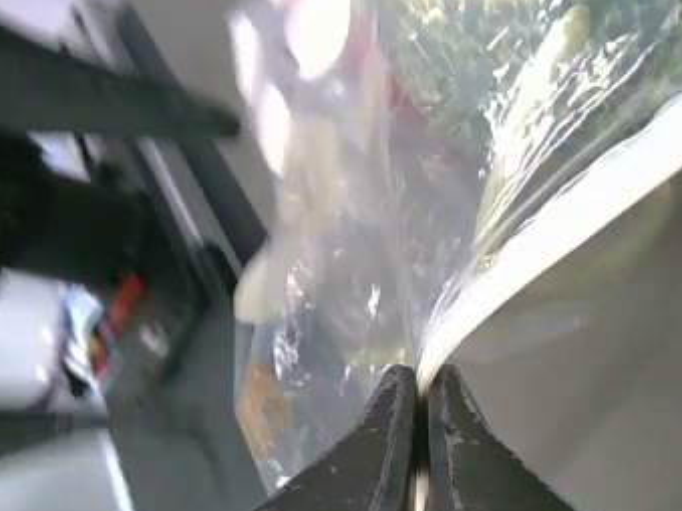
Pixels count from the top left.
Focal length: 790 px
Query: For the spot at pixel (638,461) and the spot at pixel (373,304), which is farther from the camera? Return JSON.
Result: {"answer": "spot at pixel (638,461)"}
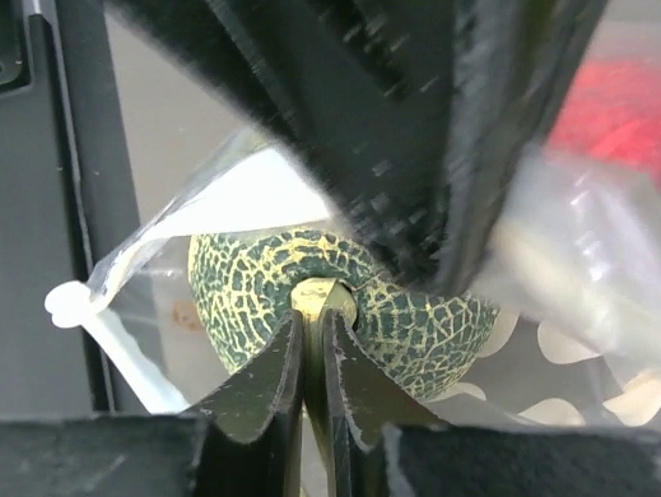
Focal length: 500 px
Query: For the spot at pixel (550,351) and the spot at pixel (287,256), which is farther from the camera? Return JSON.
Result: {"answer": "spot at pixel (550,351)"}
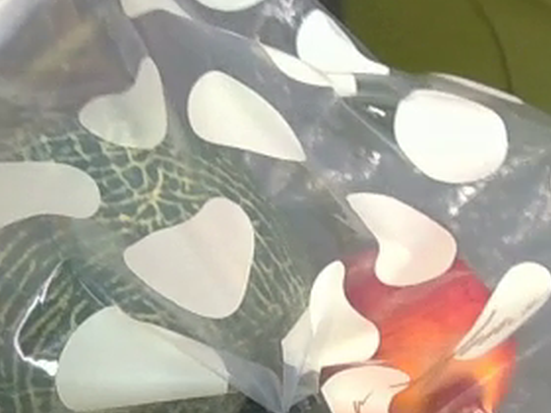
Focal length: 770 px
Query: For the spot at pixel (380,148) and the spot at pixel (437,34), which is farther from the camera? Return JSON.
Result: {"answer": "spot at pixel (437,34)"}
